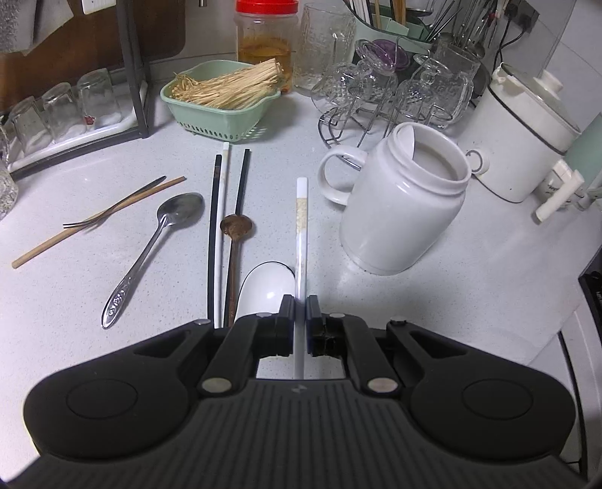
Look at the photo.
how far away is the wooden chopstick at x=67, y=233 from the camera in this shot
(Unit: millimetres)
~226 millimetres
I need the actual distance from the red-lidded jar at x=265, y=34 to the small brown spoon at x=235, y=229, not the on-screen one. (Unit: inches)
~11.2 inches
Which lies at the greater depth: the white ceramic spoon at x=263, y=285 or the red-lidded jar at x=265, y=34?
the red-lidded jar
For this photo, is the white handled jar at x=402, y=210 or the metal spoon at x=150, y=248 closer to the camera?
the white handled jar
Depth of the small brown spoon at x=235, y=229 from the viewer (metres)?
~0.257 metres
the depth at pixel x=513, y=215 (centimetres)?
~35.2 centimetres
